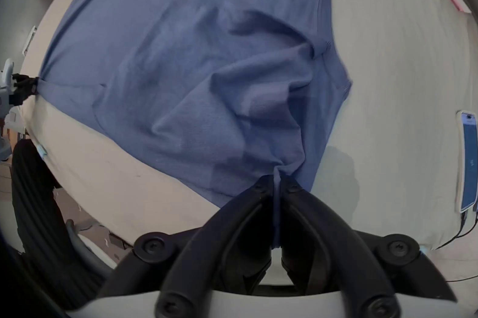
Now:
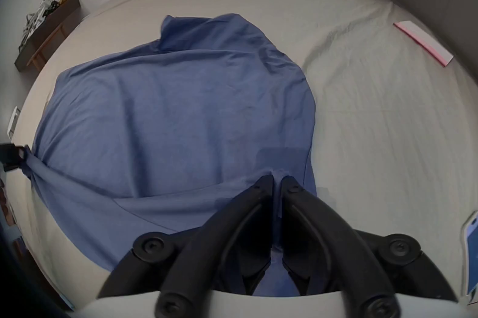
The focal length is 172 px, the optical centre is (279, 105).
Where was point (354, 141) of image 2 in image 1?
out of view
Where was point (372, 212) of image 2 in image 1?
[373, 22]
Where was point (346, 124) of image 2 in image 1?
out of view
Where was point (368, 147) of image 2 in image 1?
out of view
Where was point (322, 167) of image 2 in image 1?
out of view
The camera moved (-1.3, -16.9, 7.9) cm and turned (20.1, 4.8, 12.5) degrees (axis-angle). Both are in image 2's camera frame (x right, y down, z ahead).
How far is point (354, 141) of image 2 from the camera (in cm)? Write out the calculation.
Match in image 1: out of view, so can't triangulate
Depth by eye ≈ 19.0 cm
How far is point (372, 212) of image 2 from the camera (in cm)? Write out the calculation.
Match in image 1: (373, 22)
Lens distortion: too large to triangulate
Depth by eye ≈ 14.1 cm
